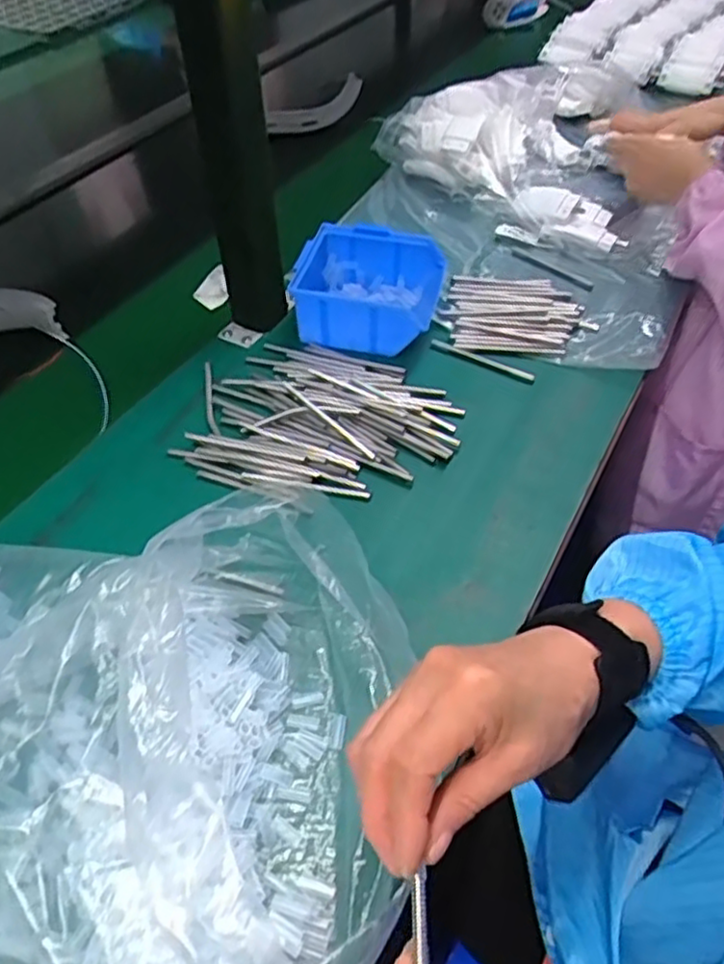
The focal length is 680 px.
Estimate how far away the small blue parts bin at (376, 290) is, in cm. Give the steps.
Opposite edges: (288, 288), (443, 288)
True span ≈ 15.4 cm
Apparent span = 443 − 288 = 155 px
Depth = focal length × true span / apparent span = 680 × 15.4 / 155 = 67.6 cm
